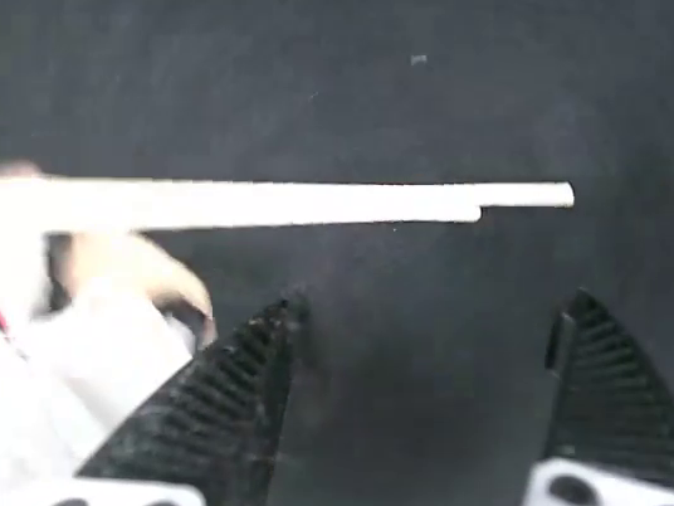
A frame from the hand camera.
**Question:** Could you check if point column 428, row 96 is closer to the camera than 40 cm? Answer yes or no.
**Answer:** yes

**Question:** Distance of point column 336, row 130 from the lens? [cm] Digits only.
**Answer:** 16.7

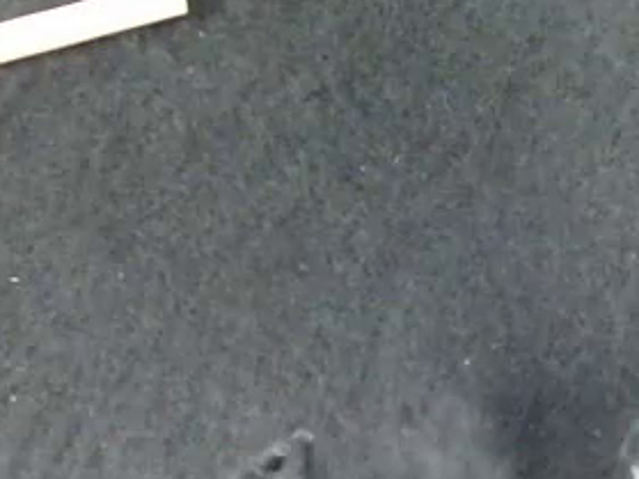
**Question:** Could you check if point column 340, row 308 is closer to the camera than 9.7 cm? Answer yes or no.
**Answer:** no

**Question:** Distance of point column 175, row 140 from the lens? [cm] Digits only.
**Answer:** 17.6

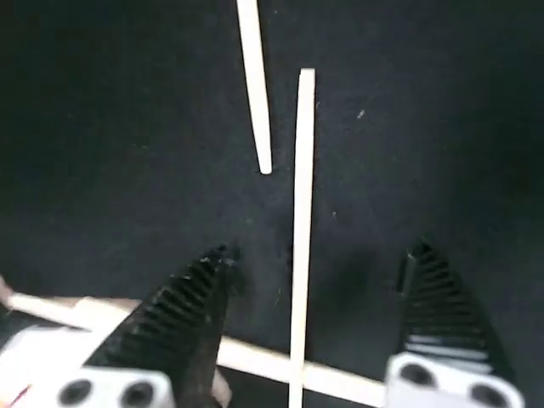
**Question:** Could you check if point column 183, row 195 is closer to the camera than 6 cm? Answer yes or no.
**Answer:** no

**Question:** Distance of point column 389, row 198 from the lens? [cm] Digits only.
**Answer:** 14.4

